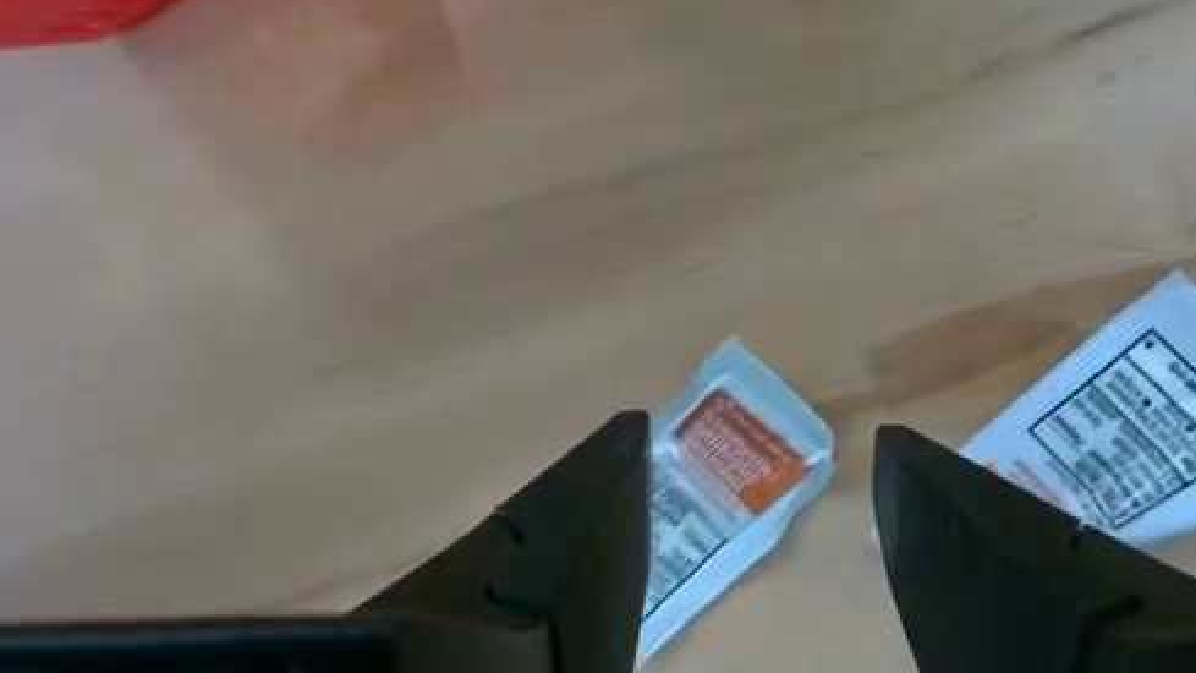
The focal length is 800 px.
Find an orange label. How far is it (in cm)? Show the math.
Pixel: (730, 444)
Edges: (692, 414), (787, 491)
Span in pixels = √((787 - 692)² + (491 - 414)²) = 122 px
Actual span ≈ 2.1 cm
Distance = focal length · actual span / span in pixels = 800 · 2.1 / 122 = 13.8 cm
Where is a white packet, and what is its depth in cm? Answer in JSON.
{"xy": [1165, 429], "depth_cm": 12.0}
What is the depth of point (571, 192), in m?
0.141
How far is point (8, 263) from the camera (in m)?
0.183
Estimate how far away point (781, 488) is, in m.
0.140
